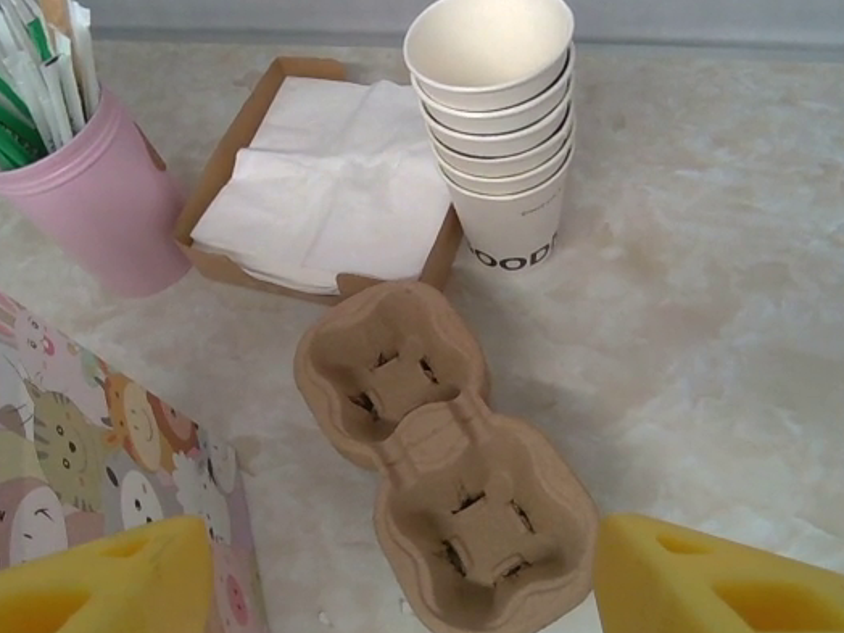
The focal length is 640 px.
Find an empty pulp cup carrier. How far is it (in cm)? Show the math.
Location: (446, 469)
Endpoints: (336, 306), (548, 623)
Apparent size = sqrt((548 - 336)^2 + (623 - 306)^2) = 381 px
Actual size: about 21.6 cm
Distance from the camera = focal length * actual size / apparent size = 640 * 21.6 / 381 = 36.3 cm
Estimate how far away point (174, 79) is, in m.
0.684
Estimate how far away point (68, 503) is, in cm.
24.1
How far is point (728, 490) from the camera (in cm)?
37.3
